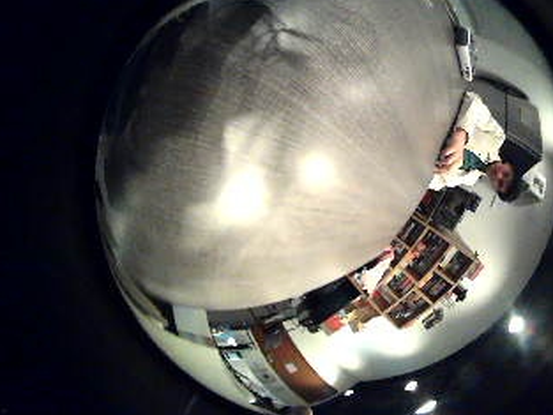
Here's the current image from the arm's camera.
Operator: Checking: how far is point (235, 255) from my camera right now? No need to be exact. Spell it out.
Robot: fourteen centimetres
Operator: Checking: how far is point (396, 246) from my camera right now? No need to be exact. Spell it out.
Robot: one hundred twenty-nine centimetres
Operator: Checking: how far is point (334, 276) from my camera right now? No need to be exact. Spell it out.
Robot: twenty-seven centimetres
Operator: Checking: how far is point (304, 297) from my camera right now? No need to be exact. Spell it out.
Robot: two hundred forty-five centimetres
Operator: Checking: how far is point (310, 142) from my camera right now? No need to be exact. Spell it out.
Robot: eight centimetres
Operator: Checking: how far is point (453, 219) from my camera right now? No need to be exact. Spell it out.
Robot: fifty-eight centimetres
